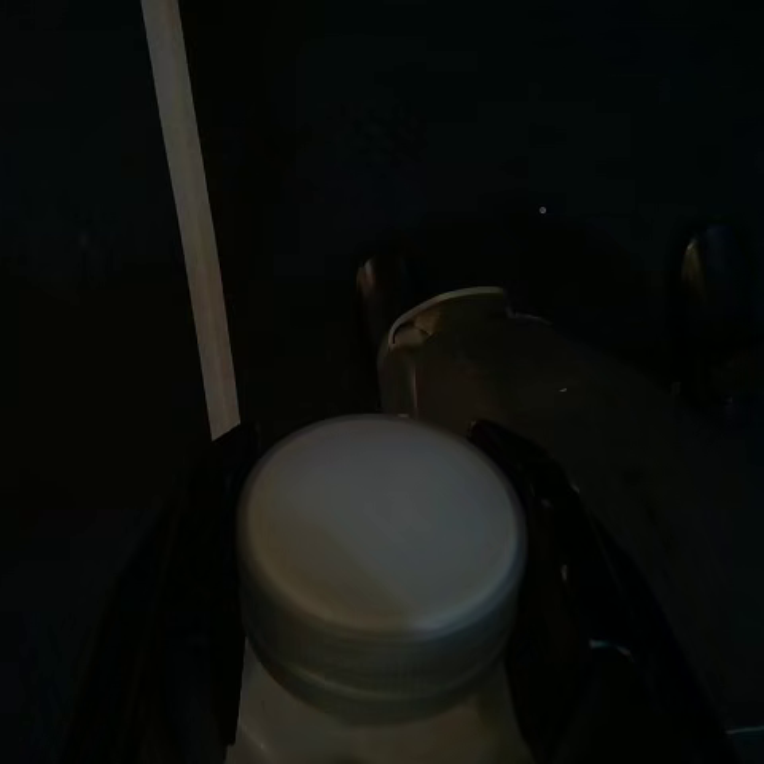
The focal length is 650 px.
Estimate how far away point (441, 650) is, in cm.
7.0
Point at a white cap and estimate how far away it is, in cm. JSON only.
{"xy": [382, 548], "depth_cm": 7.3}
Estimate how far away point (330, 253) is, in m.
0.580
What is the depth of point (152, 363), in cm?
58.9
